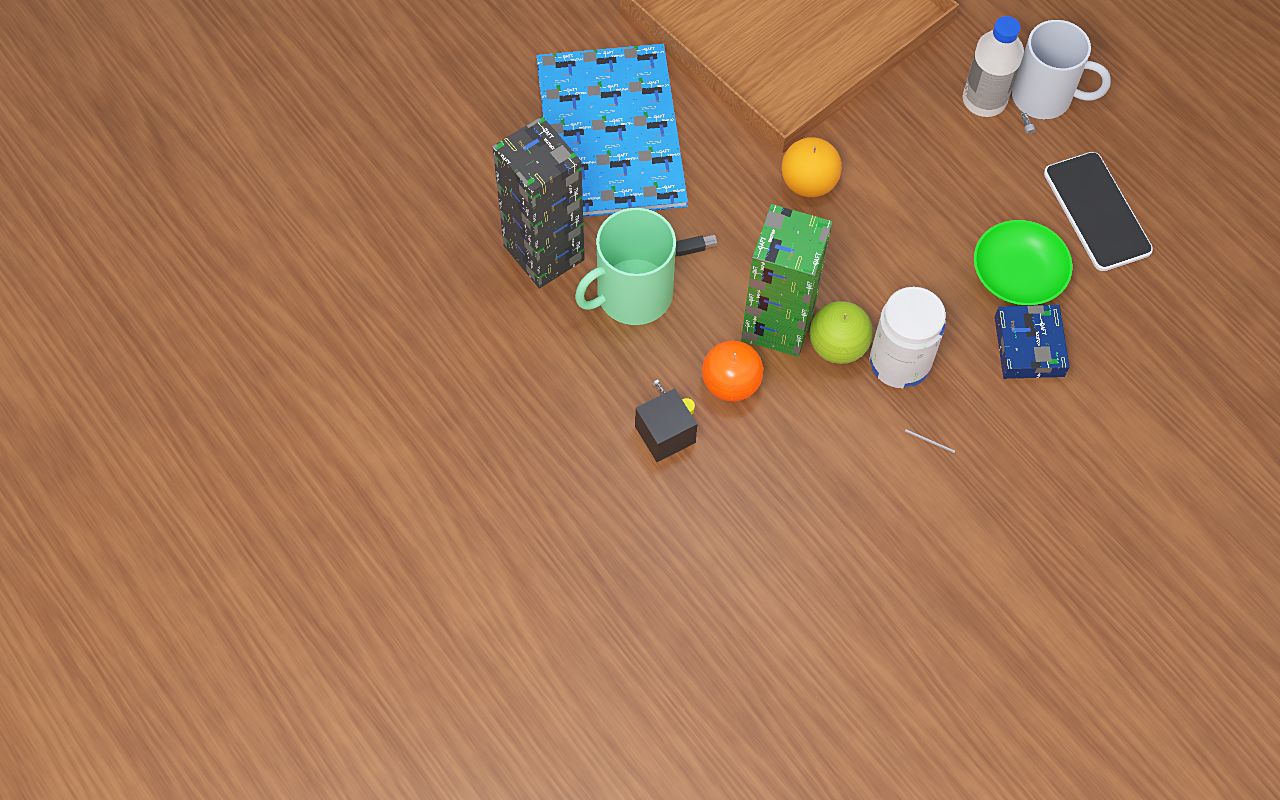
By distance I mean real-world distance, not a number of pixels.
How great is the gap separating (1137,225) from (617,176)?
631 mm

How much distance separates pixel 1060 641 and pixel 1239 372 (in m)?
0.408

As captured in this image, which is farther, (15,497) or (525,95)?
(525,95)

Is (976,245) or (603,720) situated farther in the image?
(976,245)

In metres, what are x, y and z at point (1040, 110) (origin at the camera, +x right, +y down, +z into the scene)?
(0.497, -0.359, 2.215)

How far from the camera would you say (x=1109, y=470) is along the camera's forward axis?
2022 mm

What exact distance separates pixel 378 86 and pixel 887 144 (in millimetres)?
640

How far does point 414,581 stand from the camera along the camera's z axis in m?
1.955

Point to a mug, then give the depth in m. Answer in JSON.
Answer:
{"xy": [1060, 81], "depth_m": 2.159}

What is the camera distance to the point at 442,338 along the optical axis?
2086mm

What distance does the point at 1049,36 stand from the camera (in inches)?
86.47

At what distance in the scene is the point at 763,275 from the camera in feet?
6.371

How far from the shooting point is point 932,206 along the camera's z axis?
2.173 metres

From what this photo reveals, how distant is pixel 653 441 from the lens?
198.7cm

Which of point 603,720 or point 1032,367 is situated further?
point 1032,367

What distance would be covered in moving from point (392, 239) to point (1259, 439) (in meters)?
1.039

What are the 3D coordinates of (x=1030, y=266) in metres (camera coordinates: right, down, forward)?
(0.467, -0.160, 2.133)

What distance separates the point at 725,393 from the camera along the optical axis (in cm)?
201.5
